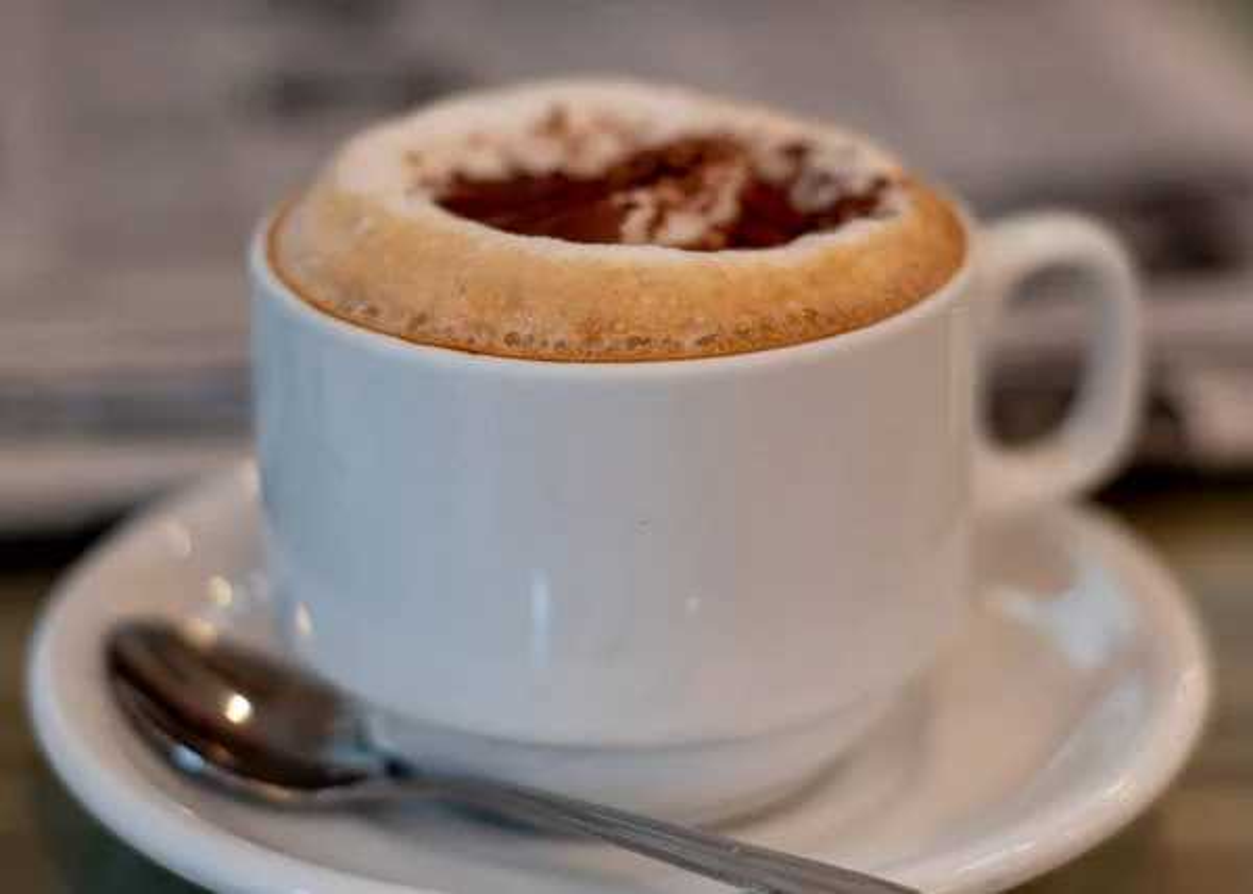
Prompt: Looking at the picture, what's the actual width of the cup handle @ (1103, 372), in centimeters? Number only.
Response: 2.2

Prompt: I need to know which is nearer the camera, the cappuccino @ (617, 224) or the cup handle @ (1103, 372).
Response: cappuccino

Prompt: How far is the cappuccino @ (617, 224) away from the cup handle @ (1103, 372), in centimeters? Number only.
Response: 8.1

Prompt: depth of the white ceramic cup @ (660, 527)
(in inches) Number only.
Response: 8.8

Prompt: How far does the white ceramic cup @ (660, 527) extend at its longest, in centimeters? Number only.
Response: 9.4

